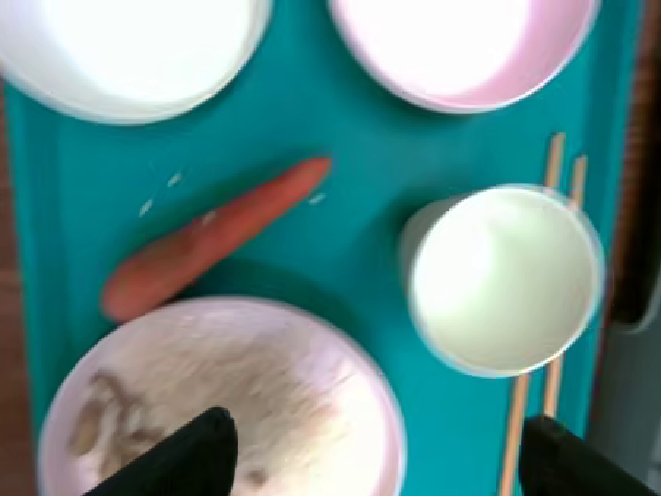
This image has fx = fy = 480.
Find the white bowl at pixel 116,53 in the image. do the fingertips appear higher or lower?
Lower
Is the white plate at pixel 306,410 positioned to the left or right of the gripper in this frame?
Left
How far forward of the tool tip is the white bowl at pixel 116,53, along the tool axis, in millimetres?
172 mm
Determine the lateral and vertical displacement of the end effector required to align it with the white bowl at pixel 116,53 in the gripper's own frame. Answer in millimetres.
Left 124 mm, up 64 mm
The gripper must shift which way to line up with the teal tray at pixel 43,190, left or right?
Left
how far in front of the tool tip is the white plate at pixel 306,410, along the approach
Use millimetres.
127 mm
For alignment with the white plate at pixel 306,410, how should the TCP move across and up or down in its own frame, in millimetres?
Left 40 mm, down 113 mm
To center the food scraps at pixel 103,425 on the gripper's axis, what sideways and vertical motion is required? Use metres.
Left 0.146 m, down 0.113 m
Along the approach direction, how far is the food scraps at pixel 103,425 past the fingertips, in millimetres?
115 mm
